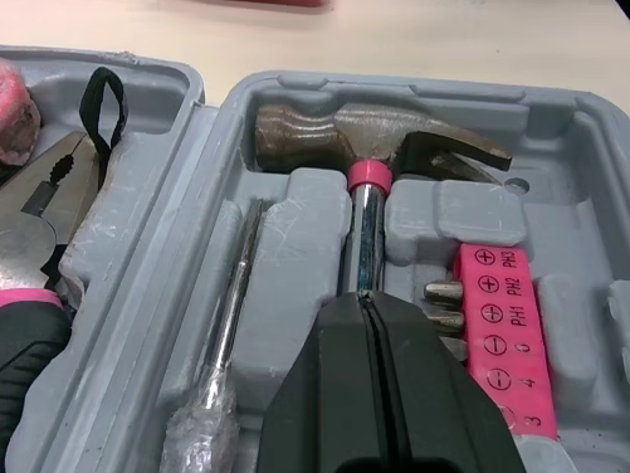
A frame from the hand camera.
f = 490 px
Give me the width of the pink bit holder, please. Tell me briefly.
The pink bit holder has a width of 1.7cm.
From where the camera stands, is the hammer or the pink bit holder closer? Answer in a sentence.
Of the two, the hammer and the pink bit holder, the one nearest the camera is the pink bit holder.
